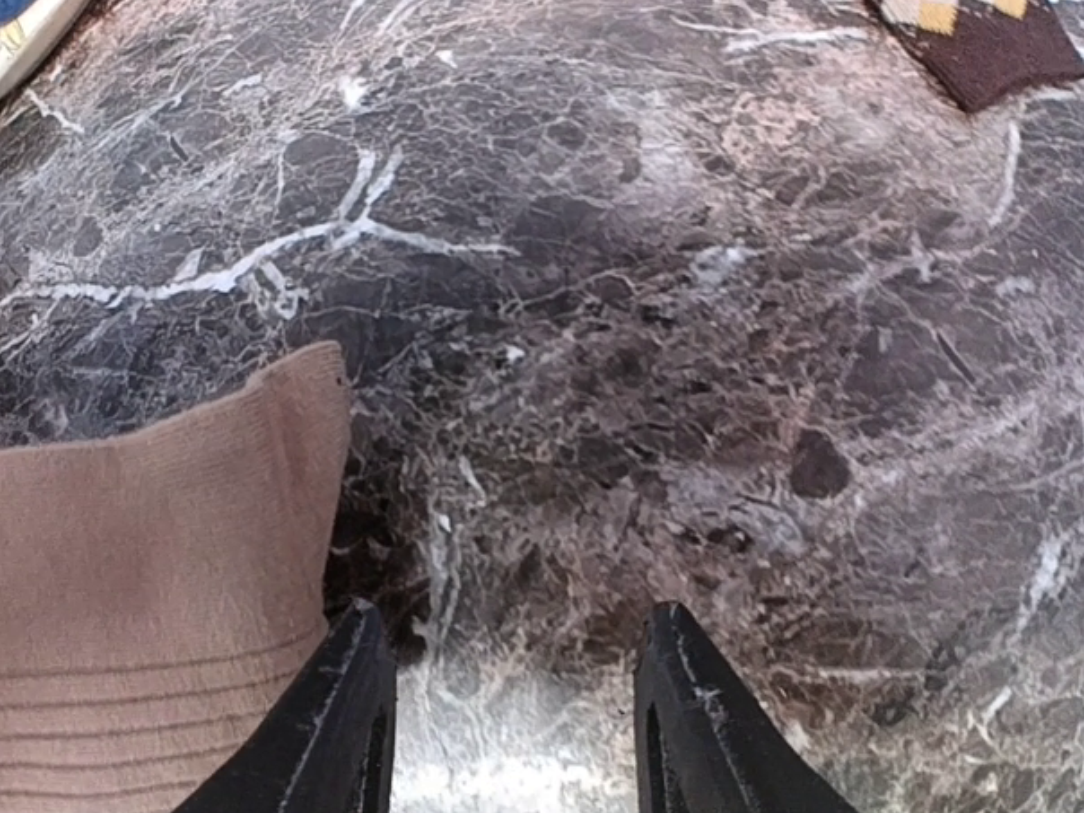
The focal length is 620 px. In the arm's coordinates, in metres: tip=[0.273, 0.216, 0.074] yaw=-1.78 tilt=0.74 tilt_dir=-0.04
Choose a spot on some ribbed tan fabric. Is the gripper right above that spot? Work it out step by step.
Ribbed tan fabric: pixel (139, 573)
Spot straight below the gripper: (560, 581)
Offset right in the image ≈ -0.081 m
Offset up in the image ≈ 0.002 m
Image right, in the arm's axes = (cos(yaw), sin(yaw)) = (cos(-1.78), sin(-1.78)) = (-0.208, -0.978)
Image up, in the arm's axes = (-sin(yaw), cos(yaw)) = (0.978, -0.208)
Move = offset right × image right + offset up × image up = -0.081 × (-0.208, -0.978) + 0.002 × (0.978, -0.208) = (0.019, 0.079) m
Target = tip + move = (0.273, 0.216) + (0.019, 0.079) = (0.292, 0.295) m
Distance to move = √(0.019² + 0.079²) = 0.081 m
Lined up (within 0.02 m)? 0.081 ≥ 0.02, so no
